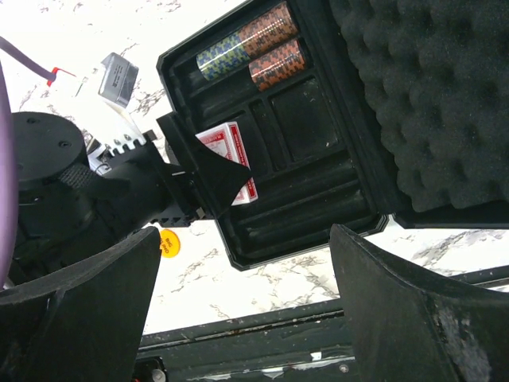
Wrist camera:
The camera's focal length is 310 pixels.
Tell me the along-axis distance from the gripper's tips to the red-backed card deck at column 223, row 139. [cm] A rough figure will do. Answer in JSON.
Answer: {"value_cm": 18}
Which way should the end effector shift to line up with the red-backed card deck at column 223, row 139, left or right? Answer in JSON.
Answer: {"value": "left"}
